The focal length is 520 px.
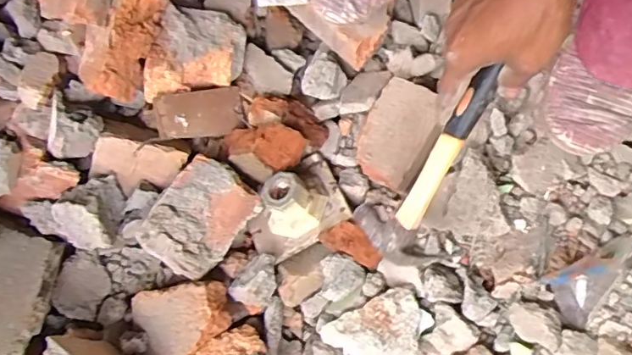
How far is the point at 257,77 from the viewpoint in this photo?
2.325 feet

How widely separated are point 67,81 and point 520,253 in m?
0.591

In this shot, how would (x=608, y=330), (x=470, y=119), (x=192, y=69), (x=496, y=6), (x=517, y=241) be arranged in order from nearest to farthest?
(x=496, y=6), (x=470, y=119), (x=608, y=330), (x=517, y=241), (x=192, y=69)

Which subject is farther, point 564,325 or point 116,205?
point 116,205

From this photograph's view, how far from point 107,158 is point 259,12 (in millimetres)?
310

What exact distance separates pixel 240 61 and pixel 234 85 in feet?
0.110

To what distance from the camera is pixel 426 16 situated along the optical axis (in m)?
0.720

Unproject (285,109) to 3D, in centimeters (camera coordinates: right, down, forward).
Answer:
(-4.0, -8.7, 67.9)

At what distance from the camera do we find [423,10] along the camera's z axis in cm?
72.5

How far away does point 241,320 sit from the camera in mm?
667

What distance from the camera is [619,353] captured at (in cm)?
51.8

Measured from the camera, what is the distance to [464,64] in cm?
41.3

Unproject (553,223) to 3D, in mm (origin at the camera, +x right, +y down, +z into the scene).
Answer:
(255, 50, 579)

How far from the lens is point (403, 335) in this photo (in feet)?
1.991

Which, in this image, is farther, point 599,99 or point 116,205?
point 116,205

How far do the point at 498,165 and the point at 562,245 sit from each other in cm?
11.3

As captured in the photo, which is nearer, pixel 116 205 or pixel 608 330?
pixel 608 330

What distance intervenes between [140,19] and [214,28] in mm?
95

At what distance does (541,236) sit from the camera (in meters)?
0.588

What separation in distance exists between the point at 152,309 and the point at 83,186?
0.178 m

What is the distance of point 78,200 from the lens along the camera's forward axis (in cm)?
63.0

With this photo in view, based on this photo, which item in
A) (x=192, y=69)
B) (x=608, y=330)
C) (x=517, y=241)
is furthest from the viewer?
(x=192, y=69)

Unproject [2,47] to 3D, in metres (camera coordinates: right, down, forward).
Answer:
(-0.390, -0.161, 0.638)
